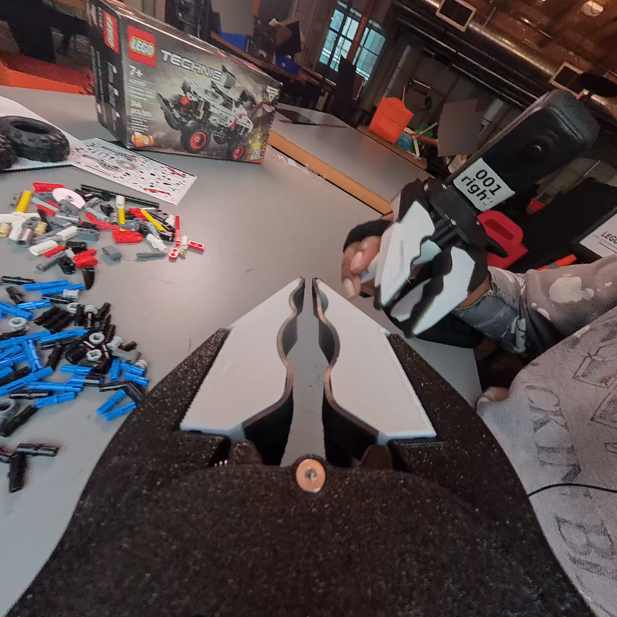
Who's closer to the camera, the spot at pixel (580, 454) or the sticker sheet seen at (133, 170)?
The spot at pixel (580, 454)

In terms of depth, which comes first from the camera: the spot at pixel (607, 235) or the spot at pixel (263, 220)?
The spot at pixel (263, 220)

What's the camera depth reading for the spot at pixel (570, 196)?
Approximately 103.3 centimeters

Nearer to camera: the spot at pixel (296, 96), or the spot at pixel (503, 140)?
The spot at pixel (503, 140)

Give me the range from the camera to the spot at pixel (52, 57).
Approximately 150.2 centimeters

